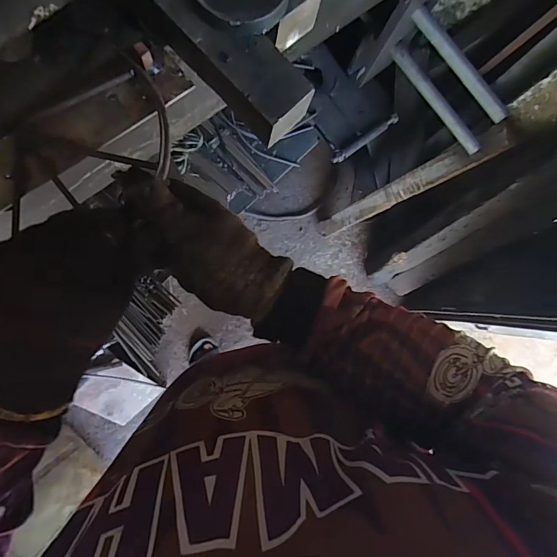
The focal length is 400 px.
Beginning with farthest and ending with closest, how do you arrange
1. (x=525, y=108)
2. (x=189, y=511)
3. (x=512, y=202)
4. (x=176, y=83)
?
(x=512, y=202)
(x=525, y=108)
(x=176, y=83)
(x=189, y=511)

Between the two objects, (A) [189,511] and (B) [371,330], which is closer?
(A) [189,511]

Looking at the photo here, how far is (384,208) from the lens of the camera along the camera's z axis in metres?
1.128

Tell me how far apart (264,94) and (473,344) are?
26.0cm

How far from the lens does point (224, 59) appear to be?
0.311 meters

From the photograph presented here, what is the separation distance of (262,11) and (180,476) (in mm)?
330

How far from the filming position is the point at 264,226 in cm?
132.0

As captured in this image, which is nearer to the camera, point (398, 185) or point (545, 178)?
point (545, 178)

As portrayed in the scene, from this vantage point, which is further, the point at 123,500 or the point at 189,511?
the point at 123,500

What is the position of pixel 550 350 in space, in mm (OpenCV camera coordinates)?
(1037, 274, 1481)

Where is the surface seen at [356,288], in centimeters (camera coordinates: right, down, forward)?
(27.4, 3.4, 138.0)

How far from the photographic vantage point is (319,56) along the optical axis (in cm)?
96.7

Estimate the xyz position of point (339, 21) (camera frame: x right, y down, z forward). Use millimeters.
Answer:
(84, -356, 543)

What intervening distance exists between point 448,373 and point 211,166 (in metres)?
0.742

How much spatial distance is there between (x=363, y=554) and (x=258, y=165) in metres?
0.850

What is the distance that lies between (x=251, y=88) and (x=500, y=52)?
76.4cm

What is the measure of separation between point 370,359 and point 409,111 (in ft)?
3.262

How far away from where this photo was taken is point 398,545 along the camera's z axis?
0.169m

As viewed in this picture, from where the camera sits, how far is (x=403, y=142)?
1.151 m

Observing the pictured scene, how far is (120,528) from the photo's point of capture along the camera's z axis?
0.214 metres

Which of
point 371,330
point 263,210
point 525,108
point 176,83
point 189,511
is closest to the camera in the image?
point 189,511

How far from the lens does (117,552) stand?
0.199m

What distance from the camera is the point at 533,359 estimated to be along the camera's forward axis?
4.664ft
